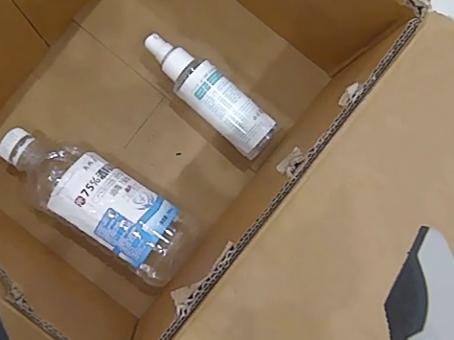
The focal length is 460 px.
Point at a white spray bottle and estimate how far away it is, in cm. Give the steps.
Position in the image: (215, 97)
Edges: (146, 37), (267, 145)
Apparent span = √((267 − 146)² + (145 − 37)²) = 162 px
Actual span ≈ 14.2 cm
Distance from the camera = focal length × actual span / apparent span = 460 × 14.2 / 162 = 40.3 cm
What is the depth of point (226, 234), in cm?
33.1
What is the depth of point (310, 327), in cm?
24.2
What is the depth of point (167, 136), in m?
0.43
